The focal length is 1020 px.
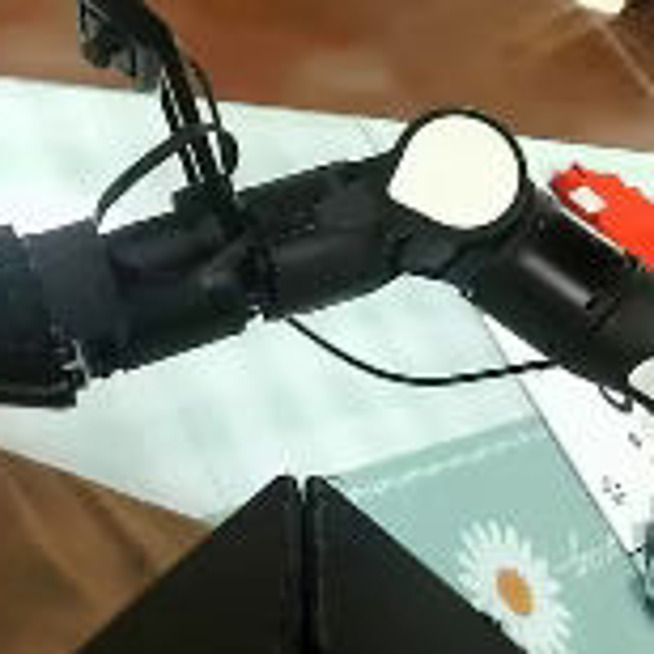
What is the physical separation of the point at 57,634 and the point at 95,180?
36.0 centimetres

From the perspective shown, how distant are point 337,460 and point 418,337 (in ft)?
0.66

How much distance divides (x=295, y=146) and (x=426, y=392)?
0.903 feet

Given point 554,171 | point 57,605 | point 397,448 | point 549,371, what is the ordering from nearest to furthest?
point 57,605, point 397,448, point 549,371, point 554,171

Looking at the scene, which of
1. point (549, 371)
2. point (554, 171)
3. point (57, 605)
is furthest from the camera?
point (554, 171)

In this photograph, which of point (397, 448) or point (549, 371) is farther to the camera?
point (549, 371)

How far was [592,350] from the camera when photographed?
463 mm

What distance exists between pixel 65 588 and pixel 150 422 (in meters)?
0.14

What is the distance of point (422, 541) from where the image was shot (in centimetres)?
75.2

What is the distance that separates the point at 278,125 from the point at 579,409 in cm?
40.5

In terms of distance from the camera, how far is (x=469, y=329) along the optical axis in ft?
3.19

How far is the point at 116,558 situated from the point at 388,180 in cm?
27.6

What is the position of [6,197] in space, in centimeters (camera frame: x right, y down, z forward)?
(-21.9, -8.8, 69.6)

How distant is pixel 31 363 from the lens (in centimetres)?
40.3

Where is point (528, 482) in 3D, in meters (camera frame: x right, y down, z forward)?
(0.175, 0.135, 0.884)

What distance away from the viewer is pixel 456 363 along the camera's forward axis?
925mm

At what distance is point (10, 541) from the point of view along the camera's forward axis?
0.54 meters

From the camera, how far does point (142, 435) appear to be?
2.120 feet

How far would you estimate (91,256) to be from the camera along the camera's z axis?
415 millimetres

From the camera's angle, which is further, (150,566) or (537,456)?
(537,456)

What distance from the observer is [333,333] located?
0.83 meters

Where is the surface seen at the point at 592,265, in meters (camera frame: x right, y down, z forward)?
(0.119, -0.028, 0.461)

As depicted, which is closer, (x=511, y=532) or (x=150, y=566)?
(x=150, y=566)
